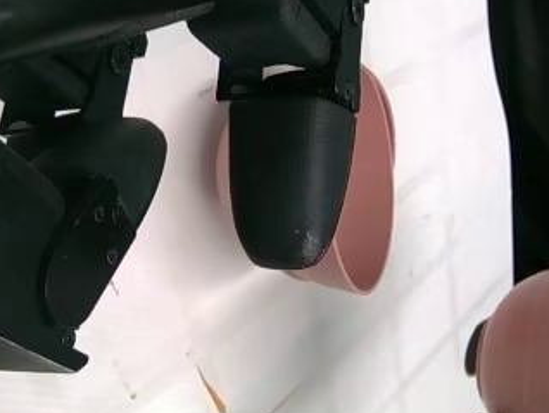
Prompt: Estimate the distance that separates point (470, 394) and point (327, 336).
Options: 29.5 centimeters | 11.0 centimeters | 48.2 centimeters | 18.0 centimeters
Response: 29.5 centimeters

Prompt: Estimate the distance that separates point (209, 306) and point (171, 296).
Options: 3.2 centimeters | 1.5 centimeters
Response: 3.2 centimeters

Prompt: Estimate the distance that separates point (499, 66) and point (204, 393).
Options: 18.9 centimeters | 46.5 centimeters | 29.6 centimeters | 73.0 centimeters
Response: 73.0 centimeters

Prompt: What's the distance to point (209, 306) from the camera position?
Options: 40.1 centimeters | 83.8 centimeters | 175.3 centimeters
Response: 40.1 centimeters

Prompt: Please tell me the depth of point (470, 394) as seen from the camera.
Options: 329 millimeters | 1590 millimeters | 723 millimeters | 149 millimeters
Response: 723 millimeters

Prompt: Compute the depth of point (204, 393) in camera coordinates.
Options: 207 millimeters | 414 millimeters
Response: 414 millimeters

